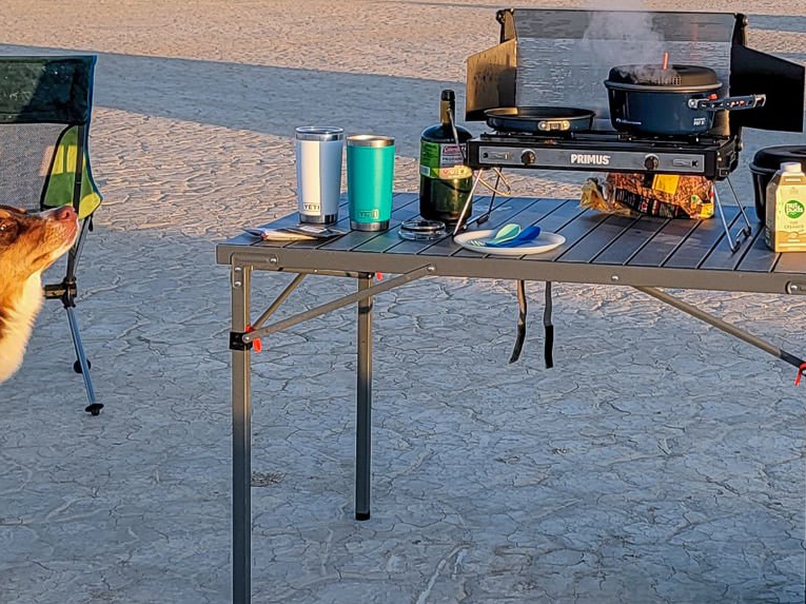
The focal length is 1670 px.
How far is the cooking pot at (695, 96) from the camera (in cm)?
405.9
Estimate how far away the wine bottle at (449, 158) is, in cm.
410.5
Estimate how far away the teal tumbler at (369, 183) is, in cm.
403.9
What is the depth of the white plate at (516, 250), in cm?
386.7
